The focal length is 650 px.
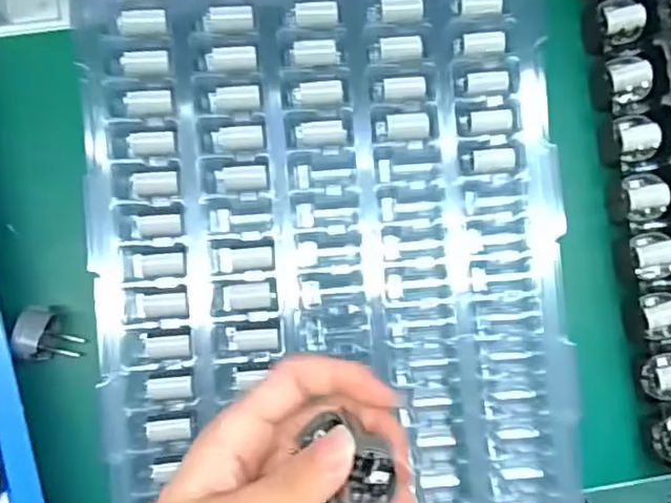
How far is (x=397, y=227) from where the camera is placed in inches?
13.13

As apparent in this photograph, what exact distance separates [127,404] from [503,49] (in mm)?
259

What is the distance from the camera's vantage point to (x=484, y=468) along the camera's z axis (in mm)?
319

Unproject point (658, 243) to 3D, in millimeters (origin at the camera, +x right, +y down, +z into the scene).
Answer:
(177, -4, 349)

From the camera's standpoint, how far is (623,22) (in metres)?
0.36

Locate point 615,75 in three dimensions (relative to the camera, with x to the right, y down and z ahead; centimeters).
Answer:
(15.4, -9.6, 35.6)

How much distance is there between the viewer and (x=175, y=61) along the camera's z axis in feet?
1.06

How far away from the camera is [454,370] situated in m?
0.33

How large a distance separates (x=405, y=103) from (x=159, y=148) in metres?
0.12

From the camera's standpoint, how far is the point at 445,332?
326 mm

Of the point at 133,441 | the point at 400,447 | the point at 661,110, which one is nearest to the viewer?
the point at 400,447

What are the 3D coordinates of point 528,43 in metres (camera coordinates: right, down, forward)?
(0.099, -0.105, 0.331)

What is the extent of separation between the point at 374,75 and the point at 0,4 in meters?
0.20

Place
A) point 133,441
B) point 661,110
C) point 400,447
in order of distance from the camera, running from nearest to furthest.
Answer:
point 400,447 → point 133,441 → point 661,110

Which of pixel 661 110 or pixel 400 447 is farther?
pixel 661 110

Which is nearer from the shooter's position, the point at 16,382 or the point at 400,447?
the point at 400,447

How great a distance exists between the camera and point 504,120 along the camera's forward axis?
331 mm

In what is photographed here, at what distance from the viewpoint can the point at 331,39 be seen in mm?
328

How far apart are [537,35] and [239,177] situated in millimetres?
168

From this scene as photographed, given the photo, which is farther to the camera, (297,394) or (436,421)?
(436,421)

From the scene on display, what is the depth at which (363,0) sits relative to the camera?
330 millimetres

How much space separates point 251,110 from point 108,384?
15.1 centimetres

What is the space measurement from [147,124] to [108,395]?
0.435ft
